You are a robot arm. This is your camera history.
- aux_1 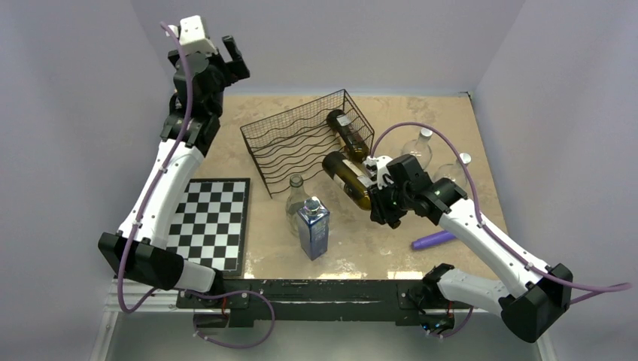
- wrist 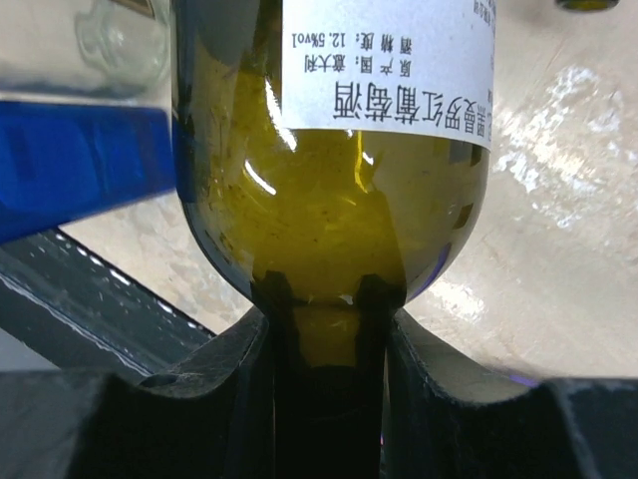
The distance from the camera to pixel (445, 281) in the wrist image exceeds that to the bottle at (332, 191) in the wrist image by 20.3 cm.
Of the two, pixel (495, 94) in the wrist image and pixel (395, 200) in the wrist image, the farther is pixel (495, 94) in the wrist image.
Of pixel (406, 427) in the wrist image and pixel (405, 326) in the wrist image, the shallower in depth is pixel (406, 427) in the wrist image.
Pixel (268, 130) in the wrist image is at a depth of 9.0 cm.
